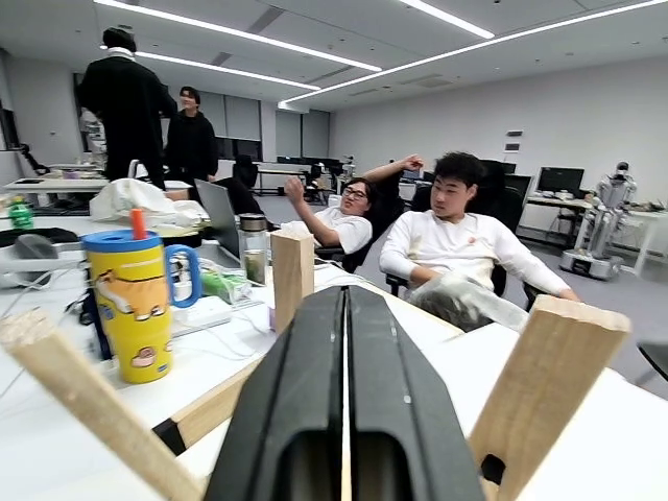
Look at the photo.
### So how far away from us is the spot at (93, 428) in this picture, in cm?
About 13 cm from the camera.

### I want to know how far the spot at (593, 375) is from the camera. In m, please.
Its depth is about 0.15 m.

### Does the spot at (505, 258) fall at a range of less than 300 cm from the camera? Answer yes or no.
yes

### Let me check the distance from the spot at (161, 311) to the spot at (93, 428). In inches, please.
roughly 13 in

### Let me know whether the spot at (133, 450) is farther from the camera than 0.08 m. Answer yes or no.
yes

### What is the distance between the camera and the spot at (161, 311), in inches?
That's 17 in.

